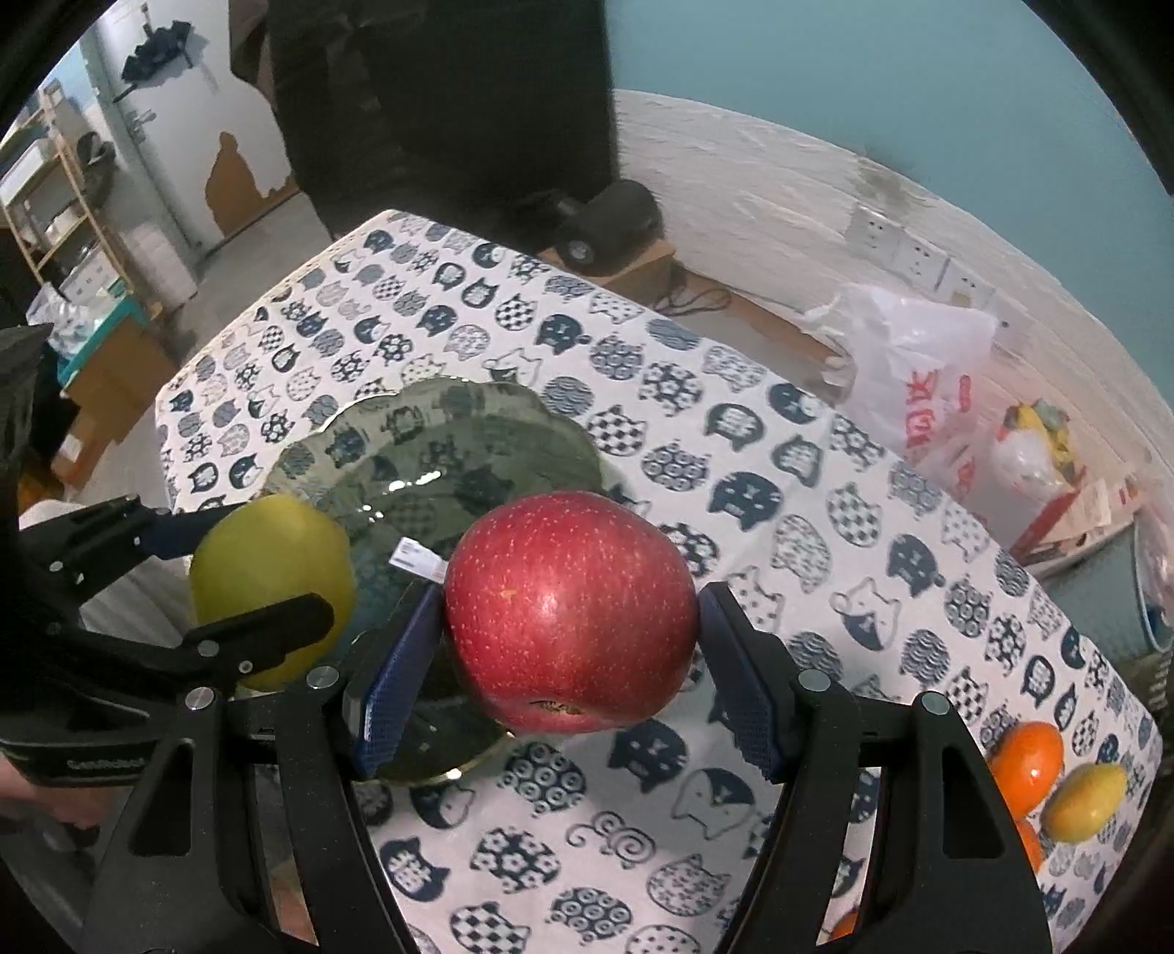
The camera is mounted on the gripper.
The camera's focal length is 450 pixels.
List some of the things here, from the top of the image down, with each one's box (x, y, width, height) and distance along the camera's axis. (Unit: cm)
black cylindrical object: [555, 180, 106, 95]; 74.0 cm
white power outlet: [845, 204, 60, 64]; 52.4 cm
white power outlet: [890, 233, 57, 61]; 48.0 cm
cardboard box: [540, 238, 136, 68]; 84.5 cm
white plastic bag: [803, 285, 195, 178]; 46.8 cm
green glass plate: [263, 378, 341, 406]; 31.5 cm

